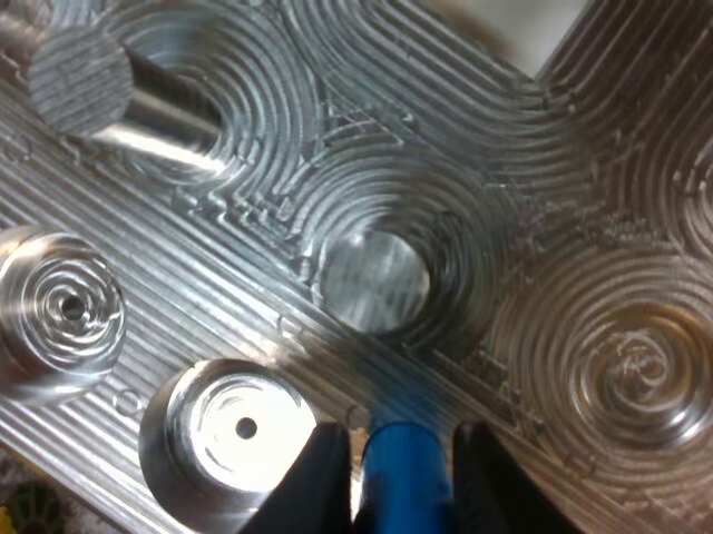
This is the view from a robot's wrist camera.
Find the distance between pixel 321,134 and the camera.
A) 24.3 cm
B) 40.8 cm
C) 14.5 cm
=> C)
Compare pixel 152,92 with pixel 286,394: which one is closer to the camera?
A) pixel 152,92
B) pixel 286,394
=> A)
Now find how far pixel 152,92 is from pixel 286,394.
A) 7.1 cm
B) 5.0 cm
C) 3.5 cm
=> A)
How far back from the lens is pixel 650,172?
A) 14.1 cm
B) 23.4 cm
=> A)
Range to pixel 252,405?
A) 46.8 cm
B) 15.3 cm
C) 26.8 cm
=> B)
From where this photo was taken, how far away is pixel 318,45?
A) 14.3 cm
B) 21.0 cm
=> A)
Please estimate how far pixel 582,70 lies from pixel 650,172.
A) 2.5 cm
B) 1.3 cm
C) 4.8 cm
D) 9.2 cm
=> A)
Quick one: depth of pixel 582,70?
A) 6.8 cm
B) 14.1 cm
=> B)
